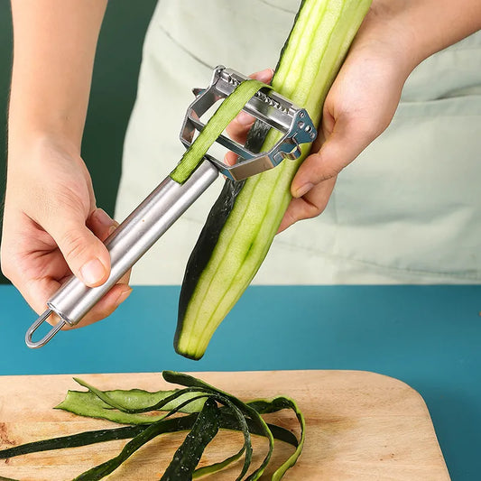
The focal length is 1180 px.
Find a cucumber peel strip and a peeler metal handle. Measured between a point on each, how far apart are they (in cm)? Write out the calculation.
Cucumber peel strip: pixel (215, 128), depth ≈ 58.5 cm
Peeler metal handle: pixel (126, 248), depth ≈ 61.0 cm
Gap in the image plane ≈ 7.6 cm
Depth gap = 61.0 − 58.5 = 2.5 cm
Distance = √(gap in the image plane² + depth gap²) = √(7.6² + 2.5²) = 8.0 cm
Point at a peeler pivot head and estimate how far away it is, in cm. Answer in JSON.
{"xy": [262, 112], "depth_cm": 60.6}
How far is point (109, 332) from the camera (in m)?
0.83
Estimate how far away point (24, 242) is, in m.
0.71
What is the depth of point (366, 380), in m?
0.72
